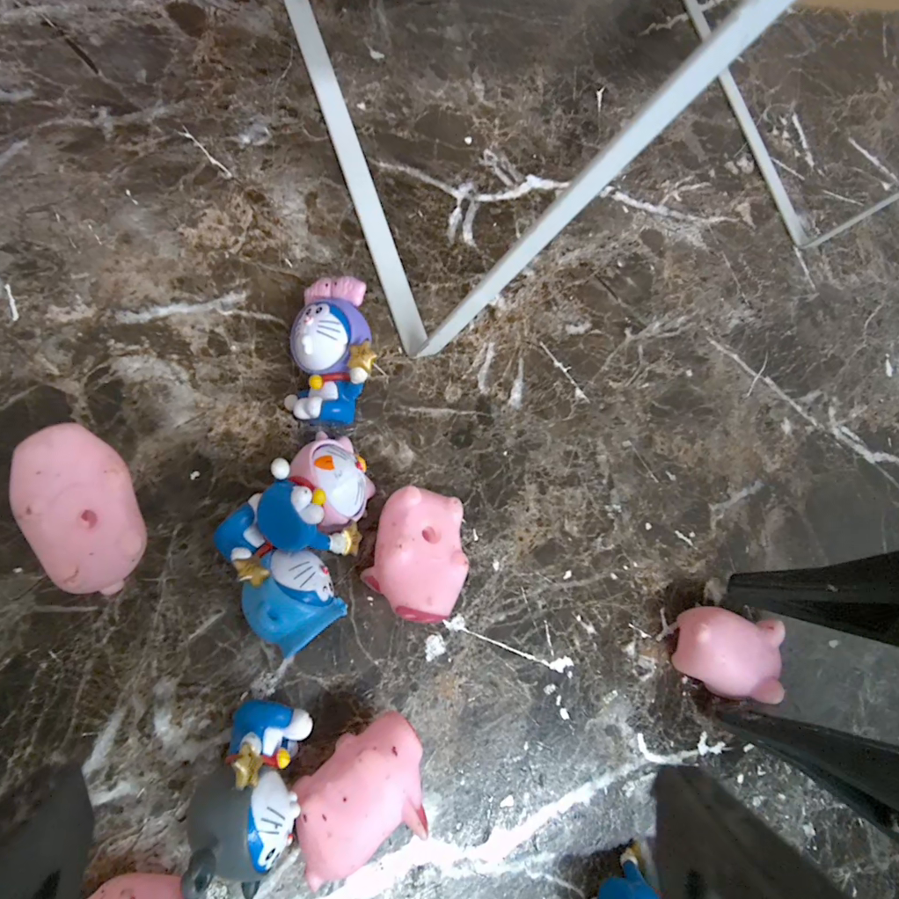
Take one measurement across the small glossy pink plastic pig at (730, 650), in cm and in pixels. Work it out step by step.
True span ~ 3.3 cm
Edges: (724, 697), (735, 613)
Span in pixels = sqrt((735 - 724)**2 + (697 - 613)**2) = 85 px
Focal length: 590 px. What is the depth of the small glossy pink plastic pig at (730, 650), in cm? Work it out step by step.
Distance = focal length * true span / span in pixels = 590 * 3.3 / 85 = 22.9 cm
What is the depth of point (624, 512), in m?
0.266
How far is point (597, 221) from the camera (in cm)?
30.6
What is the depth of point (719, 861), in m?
0.077
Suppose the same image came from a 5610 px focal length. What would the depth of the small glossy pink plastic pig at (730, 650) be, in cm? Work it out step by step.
Distance = focal length * true span / span in pixels = 5610 * 3.3 / 85 = 217.8 cm
